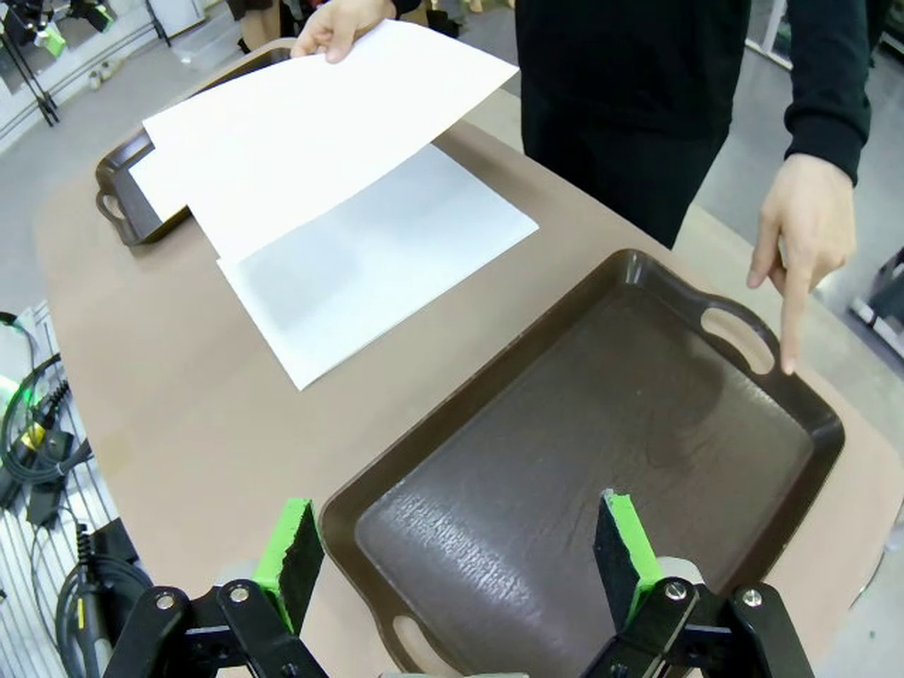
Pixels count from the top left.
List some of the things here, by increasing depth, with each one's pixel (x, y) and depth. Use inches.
1. brown serving tray: [475, 527]; 15.0 in
2. brown serving tray: [119, 198]; 24.7 in

